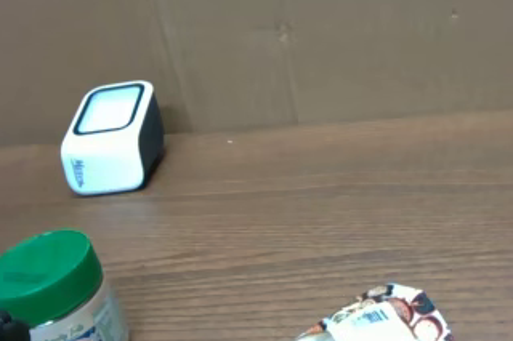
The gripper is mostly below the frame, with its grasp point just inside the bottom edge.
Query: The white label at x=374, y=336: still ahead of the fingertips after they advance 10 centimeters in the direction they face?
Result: Yes.
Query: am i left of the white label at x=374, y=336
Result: Yes.
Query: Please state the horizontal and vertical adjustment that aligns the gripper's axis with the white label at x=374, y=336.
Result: Right by 4.3 centimeters / down by 14.0 centimeters.
